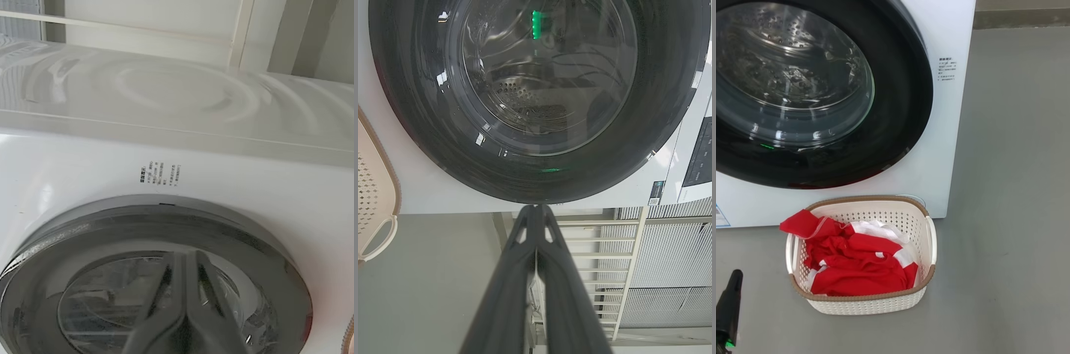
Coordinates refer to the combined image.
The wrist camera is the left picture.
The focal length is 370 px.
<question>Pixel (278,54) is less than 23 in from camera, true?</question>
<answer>no</answer>
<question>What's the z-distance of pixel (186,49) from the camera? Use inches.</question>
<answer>53.5 in</answer>
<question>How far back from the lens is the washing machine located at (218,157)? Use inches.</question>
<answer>17.5 in</answer>
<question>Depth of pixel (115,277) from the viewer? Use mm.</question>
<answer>535 mm</answer>
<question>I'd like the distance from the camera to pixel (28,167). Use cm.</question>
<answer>44.7 cm</answer>
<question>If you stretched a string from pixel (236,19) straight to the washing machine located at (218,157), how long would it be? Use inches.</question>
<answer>39.2 in</answer>
